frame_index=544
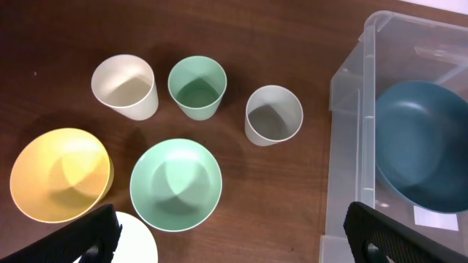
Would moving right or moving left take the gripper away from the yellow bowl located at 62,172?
right
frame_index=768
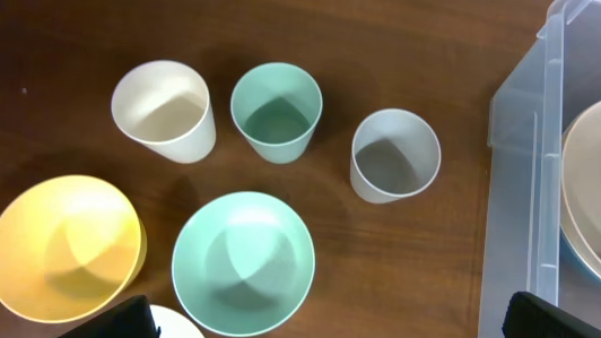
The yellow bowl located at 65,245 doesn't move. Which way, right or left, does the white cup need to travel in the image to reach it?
left
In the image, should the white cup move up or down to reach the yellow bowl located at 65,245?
down
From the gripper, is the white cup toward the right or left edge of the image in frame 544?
right
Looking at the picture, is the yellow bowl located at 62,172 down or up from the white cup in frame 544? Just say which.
down
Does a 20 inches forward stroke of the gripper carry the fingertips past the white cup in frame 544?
yes
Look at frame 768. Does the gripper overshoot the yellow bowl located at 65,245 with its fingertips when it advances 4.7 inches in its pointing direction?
no
